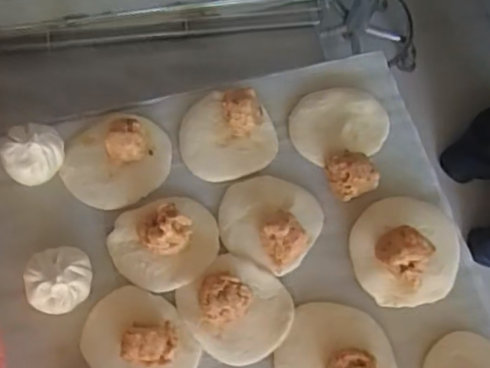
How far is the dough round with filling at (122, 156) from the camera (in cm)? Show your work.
Edge pixels: (62, 165), (171, 165)
Real size ~ 9.6 cm
Size in pixels = 171 - 62 = 109 px
Focal length ~ 570 px
Distance from the camera = focal length * real size / size in pixels = 570 * 9.6 / 109 = 50.2 cm
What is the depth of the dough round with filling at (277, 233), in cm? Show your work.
Edge pixels: (222, 196), (314, 244)
Real size ~ 8.7 cm
Size in pixels = sqrt((314 - 222)**2 + (244 - 196)**2) = 104 px
Distance from the camera = focal length * real size / size in pixels = 570 * 8.7 / 104 = 47.7 cm
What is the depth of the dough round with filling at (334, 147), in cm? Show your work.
Edge pixels: (340, 87), (340, 200)
Real size ~ 10.2 cm
Size in pixels = 200 - 87 = 113 px
Distance from the camera = focal length * real size / size in pixels = 570 * 10.2 / 113 = 51.5 cm
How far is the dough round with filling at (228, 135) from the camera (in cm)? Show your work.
Edge pixels: (178, 138), (278, 138)
Real size ~ 9.0 cm
Size in pixels = 278 - 178 = 100 px
Distance from the camera = focal length * real size / size in pixels = 570 * 9.0 / 100 = 51.3 cm
